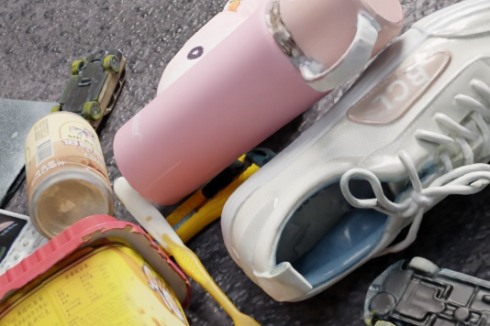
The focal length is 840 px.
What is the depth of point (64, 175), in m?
0.583
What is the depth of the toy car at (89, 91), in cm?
70.0
